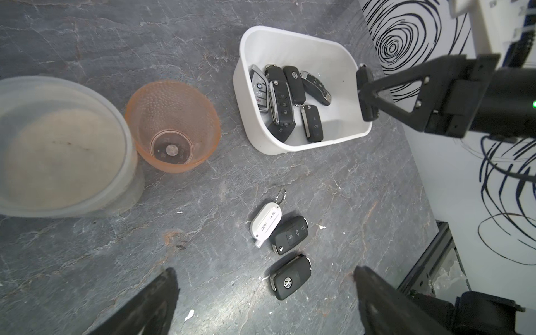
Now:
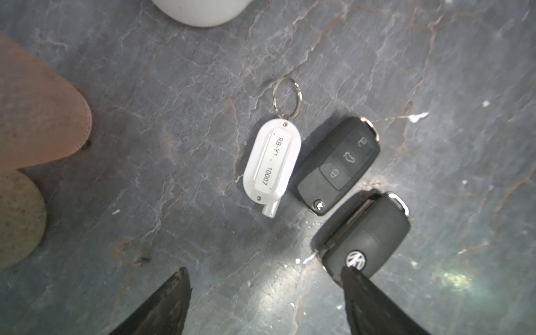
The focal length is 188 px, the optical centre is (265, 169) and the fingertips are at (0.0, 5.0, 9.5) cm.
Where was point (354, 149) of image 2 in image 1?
[300, 229]
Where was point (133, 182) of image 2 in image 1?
[197, 200]
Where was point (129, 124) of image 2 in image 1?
[208, 171]
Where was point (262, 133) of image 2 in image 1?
[267, 206]
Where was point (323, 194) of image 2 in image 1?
[283, 244]
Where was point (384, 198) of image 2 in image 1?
[304, 256]
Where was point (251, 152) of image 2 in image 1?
[260, 212]
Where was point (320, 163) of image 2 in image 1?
[286, 230]
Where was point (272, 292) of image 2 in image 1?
[241, 292]
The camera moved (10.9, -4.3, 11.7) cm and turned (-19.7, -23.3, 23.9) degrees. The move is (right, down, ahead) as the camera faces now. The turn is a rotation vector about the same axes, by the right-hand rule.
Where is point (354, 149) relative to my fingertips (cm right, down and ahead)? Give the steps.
In image 1: (300, 229)
Lens distortion: small
With the camera's turn undone = (300, 229) rotated by (19.7, 23.3, -23.9) degrees = (398, 128)
Shift in x = 398 - 354 = 44 px
Pixels from centre = 398 - 265 = 133 px
Depth = (focal length * move right - pixels from centre * move ahead) / shift = (188 * 10.9 - 133 * 11.7) / 44 = (2049.2 - 1556.1) / 44 = 493.1 / 44 = 11.2 cm
Right of the camera = (x - centre x) * depth / focal length = (354 - 265) * 11.2 / 188 = 5.3 cm
Down from the camera = (y - centre y) * depth / focal length = (149 - 169) * 11.2 / 188 = -1.2 cm
Offset = (right, down, depth) - fingertips = (5.3, -1.2, 11.2) - (0.0, 5.0, 9.5) = (5.3, -6.2, 1.7) cm
Is that point where the fingertips would close? no
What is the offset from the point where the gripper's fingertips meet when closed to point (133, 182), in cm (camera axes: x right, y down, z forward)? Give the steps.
In image 1: (197, 200)
Lens distortion: small
With the camera's turn undone = (197, 200) rotated by (19.7, 23.3, -23.9) degrees = (279, 144)
Shift in x = 279 - 133 = 146 px
Pixels from centre = 279 - 265 = 14 px
Depth = (focal length * move right - pixels from centre * move ahead) / shift = (188 * 10.9 - 14 * 11.7) / 146 = (2049.2 - 163.8) / 146 = 1885.4 / 146 = 12.9 cm
Right of the camera = (x - centre x) * depth / focal length = (133 - 265) * 12.9 / 188 = -9.1 cm
Down from the camera = (y - centre y) * depth / focal length = (182 - 169) * 12.9 / 188 = 0.9 cm
Offset = (right, down, depth) - fingertips = (-9.1, 0.9, 12.9) - (0.0, 5.0, 9.5) = (-9.1, -4.1, 3.4) cm
Is that point where the fingertips would close? no
